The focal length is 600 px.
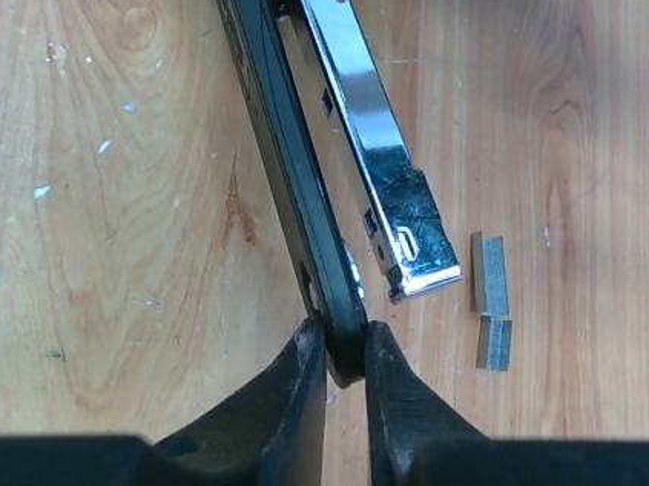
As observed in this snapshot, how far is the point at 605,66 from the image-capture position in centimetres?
30.6

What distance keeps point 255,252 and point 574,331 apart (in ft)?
0.539

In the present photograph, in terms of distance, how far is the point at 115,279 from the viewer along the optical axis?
17.3cm

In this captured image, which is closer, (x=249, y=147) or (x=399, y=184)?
(x=399, y=184)

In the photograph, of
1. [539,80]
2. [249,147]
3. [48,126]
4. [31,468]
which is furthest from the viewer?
[539,80]

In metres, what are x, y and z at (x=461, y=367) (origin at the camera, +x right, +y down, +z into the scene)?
(0.055, 0.050, 0.234)

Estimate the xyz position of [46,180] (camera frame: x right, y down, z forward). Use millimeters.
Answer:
(-74, -17, 167)

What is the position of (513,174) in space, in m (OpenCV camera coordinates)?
(0.084, -0.031, 0.261)

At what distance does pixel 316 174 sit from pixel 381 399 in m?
0.066

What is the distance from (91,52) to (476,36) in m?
0.160

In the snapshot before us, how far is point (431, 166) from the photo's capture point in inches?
9.33

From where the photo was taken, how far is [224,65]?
7.75 inches

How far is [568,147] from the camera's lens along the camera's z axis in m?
0.283

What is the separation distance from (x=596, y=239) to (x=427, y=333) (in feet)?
0.390

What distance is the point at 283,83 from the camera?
0.147 m

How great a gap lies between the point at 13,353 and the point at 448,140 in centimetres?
17.1

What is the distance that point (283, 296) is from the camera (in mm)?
198

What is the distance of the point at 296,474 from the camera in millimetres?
86

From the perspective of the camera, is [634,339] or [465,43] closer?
[465,43]

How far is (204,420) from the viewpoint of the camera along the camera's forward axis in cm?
8.7

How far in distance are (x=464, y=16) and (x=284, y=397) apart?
213 millimetres

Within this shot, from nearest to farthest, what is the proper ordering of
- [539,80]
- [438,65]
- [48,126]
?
[48,126] → [438,65] → [539,80]

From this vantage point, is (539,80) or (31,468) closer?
(31,468)
